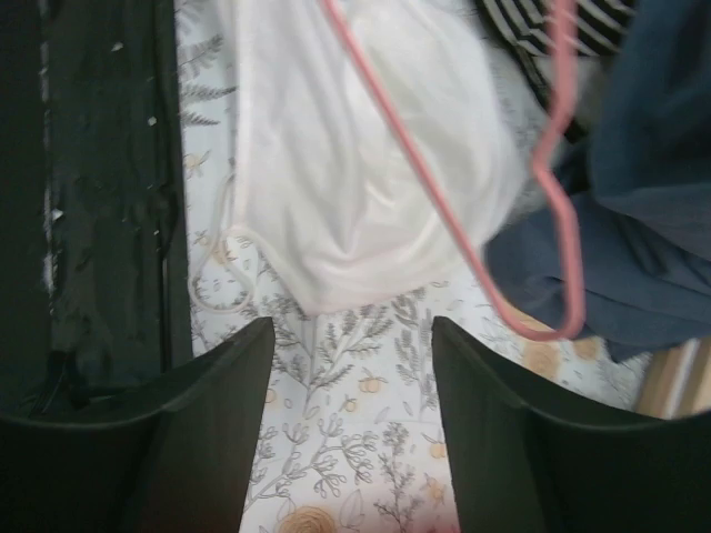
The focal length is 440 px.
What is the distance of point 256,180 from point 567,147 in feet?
0.757

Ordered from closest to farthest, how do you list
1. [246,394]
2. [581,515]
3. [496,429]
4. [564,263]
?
1. [581,515]
2. [496,429]
3. [246,394]
4. [564,263]

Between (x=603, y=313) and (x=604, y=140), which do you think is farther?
(x=603, y=313)

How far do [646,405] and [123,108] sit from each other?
0.421 m

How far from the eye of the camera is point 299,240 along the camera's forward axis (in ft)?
0.923

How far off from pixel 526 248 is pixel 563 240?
24 millimetres

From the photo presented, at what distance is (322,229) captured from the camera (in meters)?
0.283

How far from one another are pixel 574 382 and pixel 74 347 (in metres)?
0.343

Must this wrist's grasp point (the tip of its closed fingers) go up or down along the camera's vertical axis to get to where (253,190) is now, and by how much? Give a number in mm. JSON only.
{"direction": "up", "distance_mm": 71}

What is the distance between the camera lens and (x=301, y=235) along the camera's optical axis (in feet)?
0.921

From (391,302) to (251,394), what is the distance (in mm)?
191

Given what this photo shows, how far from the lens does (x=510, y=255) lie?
294 mm

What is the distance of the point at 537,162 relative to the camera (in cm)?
31.7

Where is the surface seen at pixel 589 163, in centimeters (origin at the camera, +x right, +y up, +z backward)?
(14.2, 6.5, -26.3)

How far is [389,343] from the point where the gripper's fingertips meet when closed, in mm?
155

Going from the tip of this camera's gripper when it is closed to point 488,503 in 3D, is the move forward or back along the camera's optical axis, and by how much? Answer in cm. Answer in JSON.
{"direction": "back", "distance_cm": 6.5}

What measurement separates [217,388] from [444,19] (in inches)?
11.52

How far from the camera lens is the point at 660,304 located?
292mm

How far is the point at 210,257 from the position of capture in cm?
27.9

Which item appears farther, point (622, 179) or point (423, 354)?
point (423, 354)

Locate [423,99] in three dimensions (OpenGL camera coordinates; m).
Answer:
(0.044, 0.111, -0.281)

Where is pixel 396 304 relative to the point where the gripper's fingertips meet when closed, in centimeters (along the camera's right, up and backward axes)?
(2.9, -0.4, -15.1)

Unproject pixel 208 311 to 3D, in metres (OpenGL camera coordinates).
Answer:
(-0.094, -0.026, -0.278)

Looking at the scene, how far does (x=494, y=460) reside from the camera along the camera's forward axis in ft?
0.264

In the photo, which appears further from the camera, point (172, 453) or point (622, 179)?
point (622, 179)

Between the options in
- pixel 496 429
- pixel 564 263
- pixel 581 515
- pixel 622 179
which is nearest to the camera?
pixel 581 515

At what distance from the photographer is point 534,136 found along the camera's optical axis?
32.3 cm
